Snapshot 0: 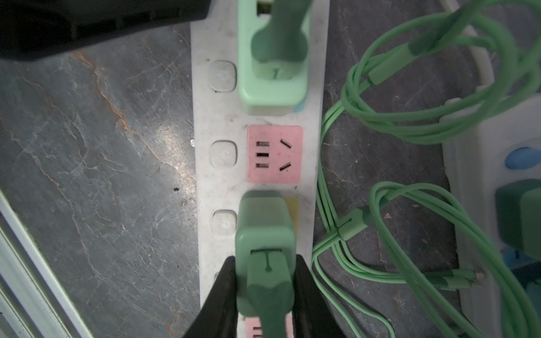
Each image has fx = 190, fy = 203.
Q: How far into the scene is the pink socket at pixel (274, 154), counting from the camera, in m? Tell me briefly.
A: Approximately 0.117 meters.
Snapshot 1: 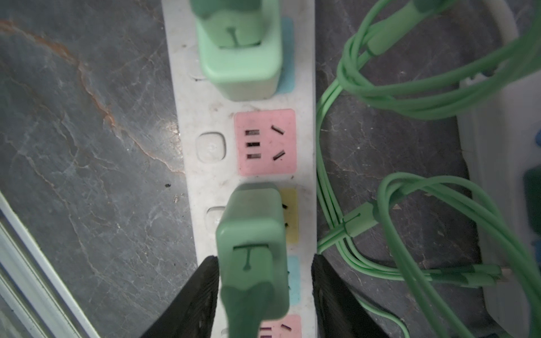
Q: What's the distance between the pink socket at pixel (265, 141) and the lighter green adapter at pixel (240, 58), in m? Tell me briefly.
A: Somewhere around 0.054 meters.
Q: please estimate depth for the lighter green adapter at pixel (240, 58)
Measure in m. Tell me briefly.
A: Around 0.056 meters.
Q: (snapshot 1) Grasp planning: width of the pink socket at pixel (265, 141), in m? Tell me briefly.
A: I'd put it at 0.033 meters.
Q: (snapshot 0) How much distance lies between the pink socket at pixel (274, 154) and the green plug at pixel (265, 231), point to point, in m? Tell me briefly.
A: roughly 0.050 meters
